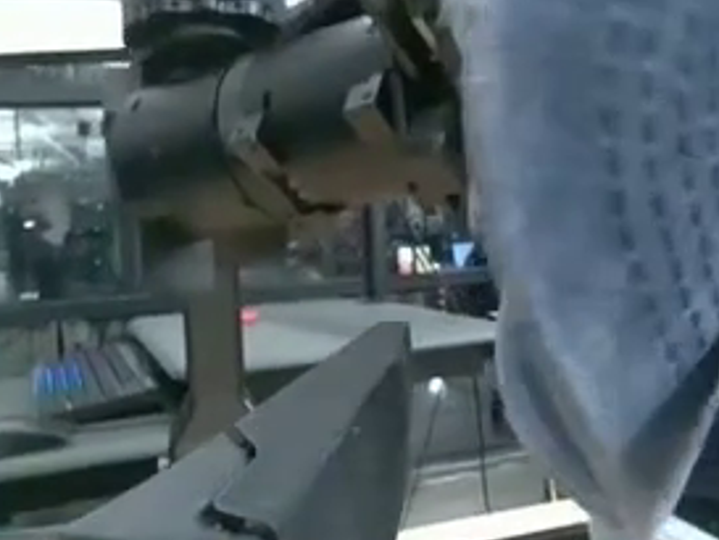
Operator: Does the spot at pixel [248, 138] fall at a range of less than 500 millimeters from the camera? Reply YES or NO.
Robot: YES
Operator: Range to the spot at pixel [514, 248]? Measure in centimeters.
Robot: 9.9 centimeters
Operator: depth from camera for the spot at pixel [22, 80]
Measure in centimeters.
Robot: 358.7 centimeters
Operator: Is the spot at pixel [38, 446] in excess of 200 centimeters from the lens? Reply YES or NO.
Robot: NO
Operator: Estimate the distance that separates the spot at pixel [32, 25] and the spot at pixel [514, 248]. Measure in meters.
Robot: 3.816 meters
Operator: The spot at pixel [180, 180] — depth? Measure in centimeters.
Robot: 28.7 centimeters
